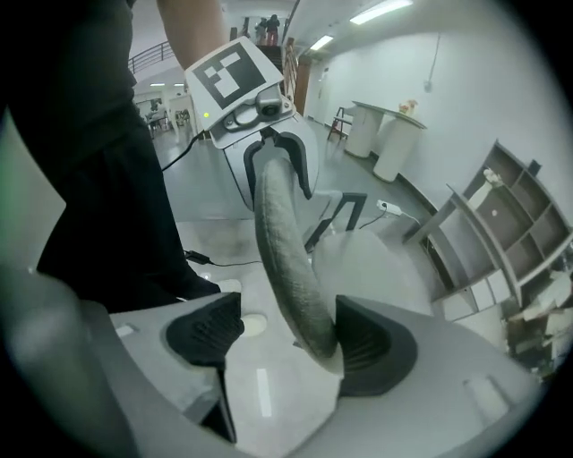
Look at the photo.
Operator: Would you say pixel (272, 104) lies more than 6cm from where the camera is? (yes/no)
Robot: Yes
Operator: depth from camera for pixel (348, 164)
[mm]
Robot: 1654mm
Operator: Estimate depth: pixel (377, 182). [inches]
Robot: 55.9in
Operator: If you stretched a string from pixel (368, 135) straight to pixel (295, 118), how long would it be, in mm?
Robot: 2234mm
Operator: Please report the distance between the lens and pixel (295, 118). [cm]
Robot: 13.6cm
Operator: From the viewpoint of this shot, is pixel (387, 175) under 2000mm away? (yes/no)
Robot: Yes
